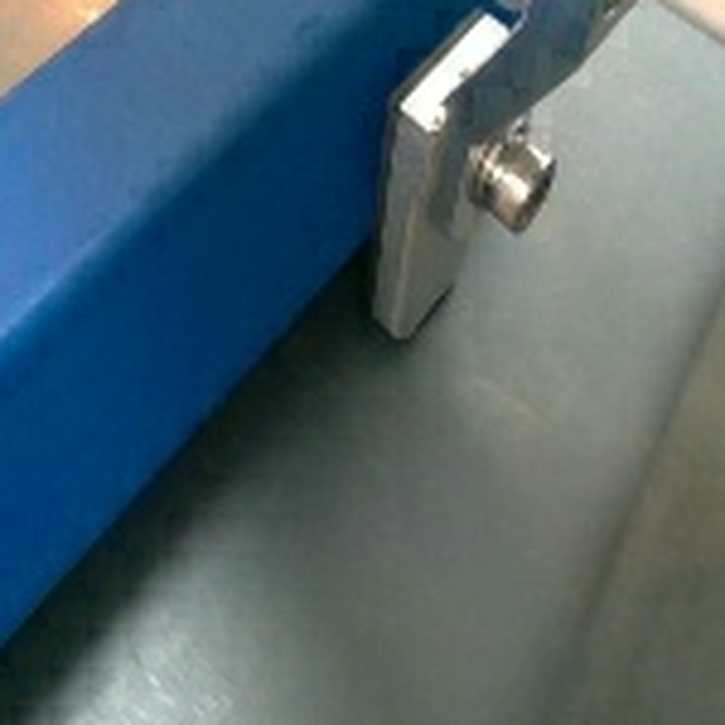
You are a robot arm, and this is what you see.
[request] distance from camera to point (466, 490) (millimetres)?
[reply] 132 mm
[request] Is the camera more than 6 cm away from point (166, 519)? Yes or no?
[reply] yes
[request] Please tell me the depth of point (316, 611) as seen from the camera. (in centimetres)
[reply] 12.2 cm
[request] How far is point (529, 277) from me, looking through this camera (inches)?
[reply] 5.9 in
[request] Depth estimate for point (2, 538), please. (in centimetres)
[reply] 8.9 cm
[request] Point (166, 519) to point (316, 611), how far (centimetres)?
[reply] 2.7 cm
